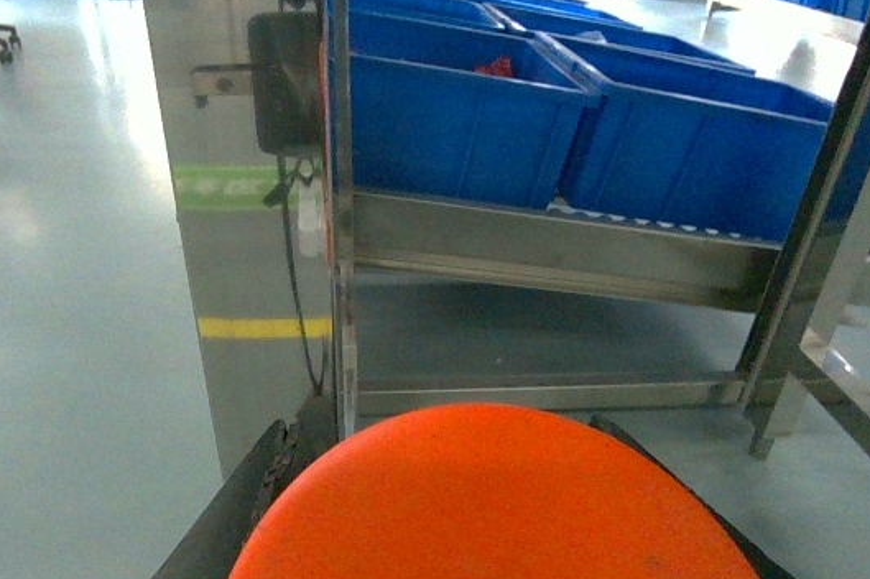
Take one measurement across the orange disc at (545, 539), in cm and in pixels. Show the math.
True size ≈ 4.9 cm
Edge pixels: (249, 539), (731, 539)
Apparent size = 731 - 249 = 482 px
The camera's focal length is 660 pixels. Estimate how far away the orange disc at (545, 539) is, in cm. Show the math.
Distance from the camera = focal length × true size / apparent size = 660 × 4.9 / 482 = 6.7 cm
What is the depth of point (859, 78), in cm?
72.8
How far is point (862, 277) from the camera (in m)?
0.913
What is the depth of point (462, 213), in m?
0.827
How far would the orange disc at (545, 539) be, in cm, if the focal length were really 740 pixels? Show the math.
Distance from the camera = focal length × true size / apparent size = 740 × 4.9 / 482 = 7.5 cm
